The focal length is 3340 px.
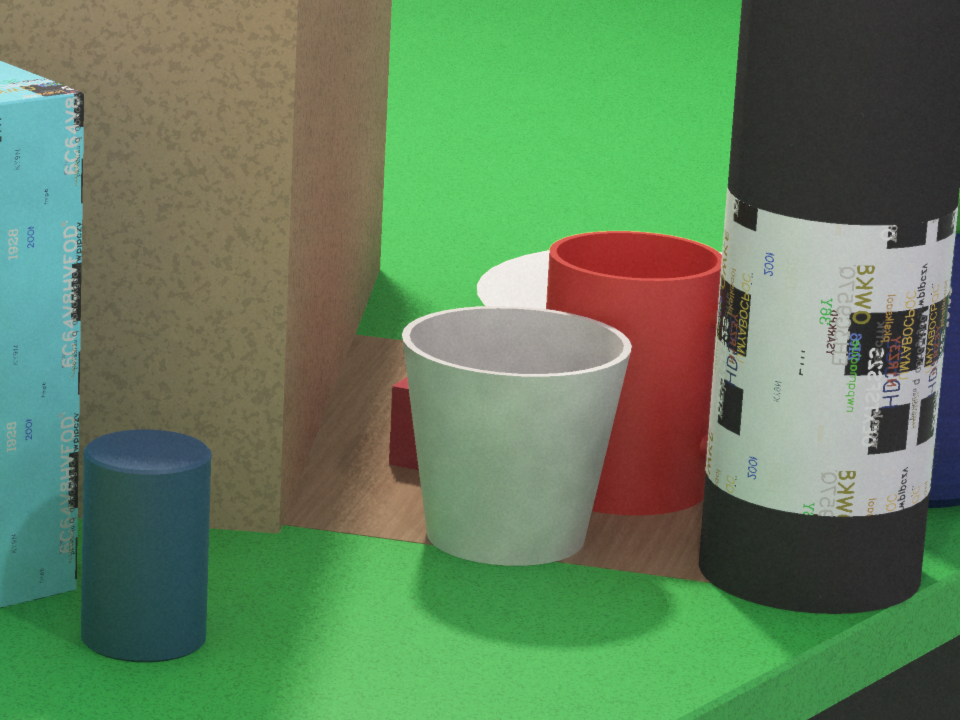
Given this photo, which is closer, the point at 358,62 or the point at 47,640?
the point at 47,640

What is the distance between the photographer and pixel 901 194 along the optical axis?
4.054ft

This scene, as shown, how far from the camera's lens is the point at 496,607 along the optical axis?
1.27 meters

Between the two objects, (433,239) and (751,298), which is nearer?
(751,298)

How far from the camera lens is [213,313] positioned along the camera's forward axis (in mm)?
1310

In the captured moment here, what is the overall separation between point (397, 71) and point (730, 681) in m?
0.96

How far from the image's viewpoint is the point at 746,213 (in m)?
1.26

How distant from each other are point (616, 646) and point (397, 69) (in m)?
0.93

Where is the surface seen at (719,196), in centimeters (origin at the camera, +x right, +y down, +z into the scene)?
(13.4, -9.1, 186.7)

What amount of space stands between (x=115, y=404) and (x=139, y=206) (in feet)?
0.27

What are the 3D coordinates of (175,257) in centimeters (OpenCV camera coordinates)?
(-11.9, -4.0, 130.4)

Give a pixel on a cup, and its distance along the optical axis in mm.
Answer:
(511, 429), 1287 mm

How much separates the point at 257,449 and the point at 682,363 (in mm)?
178

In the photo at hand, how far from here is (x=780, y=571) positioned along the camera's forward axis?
50.45 inches

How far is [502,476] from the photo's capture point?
129.7 cm

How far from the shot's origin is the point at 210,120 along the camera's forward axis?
1.29 metres

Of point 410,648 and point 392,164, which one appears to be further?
point 392,164

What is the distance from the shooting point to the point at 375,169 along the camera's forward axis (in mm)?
1632
